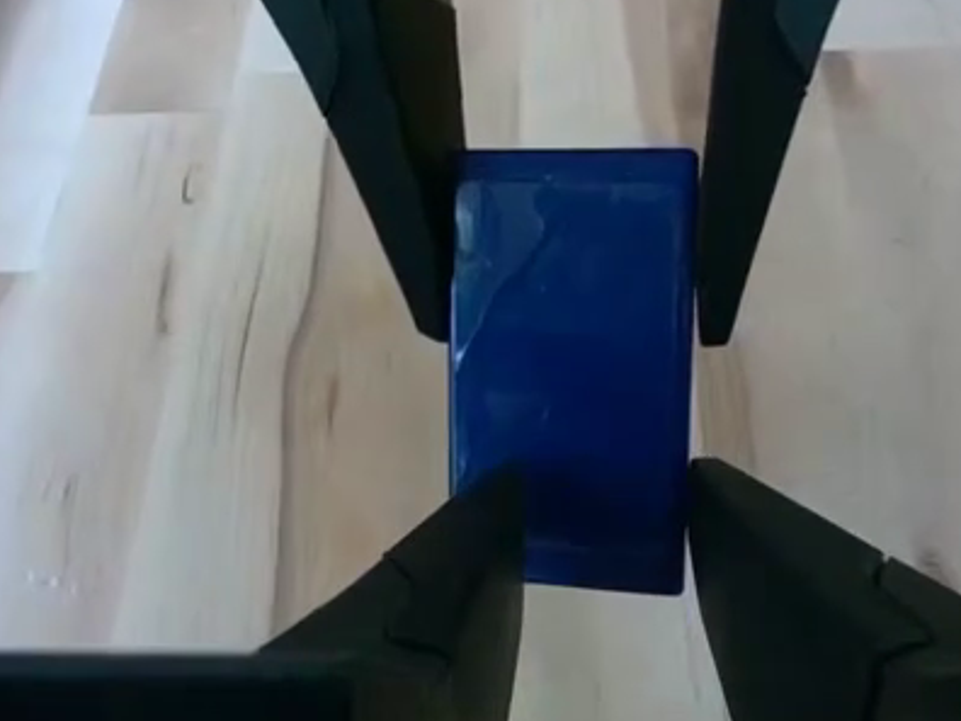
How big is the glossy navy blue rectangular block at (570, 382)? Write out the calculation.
True size ≈ 5.9 cm
Edge pixels: (564, 583), (577, 151)
Apparent size = √((577 − 564)² + (583 − 151)²) = 432 px
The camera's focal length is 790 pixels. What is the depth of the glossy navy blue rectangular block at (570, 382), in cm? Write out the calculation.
Depth = focal length × true size ÷ apparent size = 790 × 5.9 ÷ 432 = 10.8 cm
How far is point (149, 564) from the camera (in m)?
0.177
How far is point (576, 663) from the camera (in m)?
0.165
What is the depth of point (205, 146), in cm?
22.7
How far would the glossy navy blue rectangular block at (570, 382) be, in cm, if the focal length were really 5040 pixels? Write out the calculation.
Depth = focal length × true size ÷ apparent size = 5040 × 5.9 ÷ 432 = 68.8 cm
